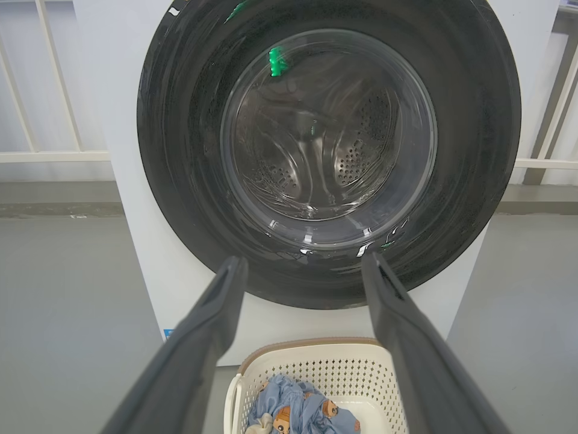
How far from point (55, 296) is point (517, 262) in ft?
4.447

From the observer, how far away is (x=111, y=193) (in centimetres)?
125.4

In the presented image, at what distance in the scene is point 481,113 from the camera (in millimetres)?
321

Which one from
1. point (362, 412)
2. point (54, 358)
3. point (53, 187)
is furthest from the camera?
point (53, 187)

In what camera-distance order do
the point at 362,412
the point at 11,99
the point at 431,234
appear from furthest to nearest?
the point at 11,99 > the point at 362,412 > the point at 431,234

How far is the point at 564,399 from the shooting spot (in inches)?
20.85

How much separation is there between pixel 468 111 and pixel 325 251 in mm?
267

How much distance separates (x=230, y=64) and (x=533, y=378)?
79.3 cm

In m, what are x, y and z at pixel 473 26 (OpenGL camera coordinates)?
(0.183, 0.189, -0.276)

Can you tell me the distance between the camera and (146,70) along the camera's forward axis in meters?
0.328

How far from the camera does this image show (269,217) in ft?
1.561

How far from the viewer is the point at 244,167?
0.437 m

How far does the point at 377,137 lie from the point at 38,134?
4.244 ft

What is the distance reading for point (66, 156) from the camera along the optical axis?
1168mm

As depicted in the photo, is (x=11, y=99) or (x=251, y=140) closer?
(x=251, y=140)

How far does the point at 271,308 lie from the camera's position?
535 mm

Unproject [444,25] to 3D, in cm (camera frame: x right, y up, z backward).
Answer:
(15.6, 19.4, -28.3)

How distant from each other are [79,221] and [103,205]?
10.3 cm

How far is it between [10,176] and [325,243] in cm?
150.5

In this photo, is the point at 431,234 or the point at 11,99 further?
the point at 11,99

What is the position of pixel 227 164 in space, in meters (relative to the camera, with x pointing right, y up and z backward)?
(-0.084, 0.072, -0.421)

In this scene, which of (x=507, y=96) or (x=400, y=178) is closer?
(x=507, y=96)

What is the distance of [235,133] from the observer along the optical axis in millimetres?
404
